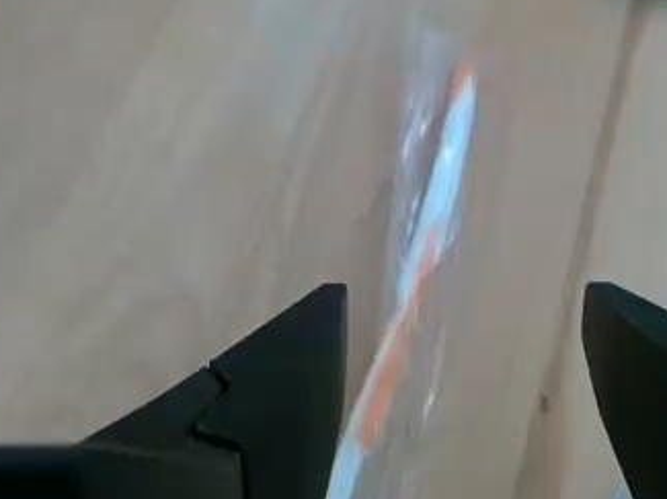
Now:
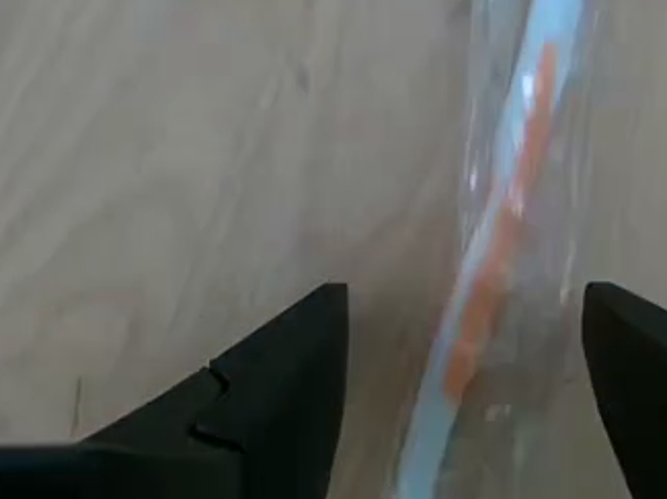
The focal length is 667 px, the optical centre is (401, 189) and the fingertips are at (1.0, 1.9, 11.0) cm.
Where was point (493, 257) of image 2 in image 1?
[395, 356]
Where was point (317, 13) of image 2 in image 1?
[288, 185]
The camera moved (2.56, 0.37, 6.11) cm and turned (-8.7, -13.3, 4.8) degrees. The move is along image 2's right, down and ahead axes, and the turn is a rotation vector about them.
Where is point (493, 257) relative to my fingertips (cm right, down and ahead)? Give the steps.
In image 1: (395, 356)
Lens distortion: small
Corrected for the turn = (395, 356) rotated by (8.7, 13.3, -4.8) degrees = (561, 248)
Parallax in x = 561 - 493 = 68 px
Pixels from centre = 561 - 401 = 160 px
Depth = (focal length * move right - pixels from centre * move ahead) / parallax = (667 * 2.56 - 160 * 6.11) / 68 = (1707.52 - 977.6) / 68 = 729.92 / 68 = 10.7 cm
Right of the camera = (x - centre x) * depth / focal length = (493 - 401) * 10.7 / 667 = 1.5 cm
Down from the camera = (y - centre y) * depth / focal length = (257 - 189) * 10.7 / 667 = 1.1 cm
Offset = (right, down, depth) - fingertips = (1.5, 1.1, 10.7) - (1.0, 1.9, 11.0) = (0.5, -0.8, -0.3) cm
Would the fingertips close on that exact spot? yes
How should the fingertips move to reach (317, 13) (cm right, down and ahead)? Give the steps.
In image 1: (288, 185)
Lens distortion: small
Corrected for the turn = (288, 185) rotated by (8.7, 13.3, -4.8) degrees = (439, 86)
Parallax in x = 439 - 317 = 122 px
Pixels from centre = 439 - 401 = 38 px
Depth = (focal length * move right - pixels from centre * move ahead) / parallax = (667 * 2.56 - 38 * 6.11) / 122 = (1707.52 - 232.18) / 122 = 1475.34 / 122 = 12.1 cm
Right of the camera = (x - centre x) * depth / focal length = (317 - 401) * 12.1 / 667 = -1.5 cm
Down from the camera = (y - centre y) * depth / focal length = (13 - 189) * 12.1 / 667 = -3.2 cm
Offset = (right, down, depth) - fingertips = (-1.5, -3.2, 12.1) - (1.0, 1.9, 11.0) = (-2.5, -5.1, 1.1) cm
Would the fingertips close on that exact spot? no
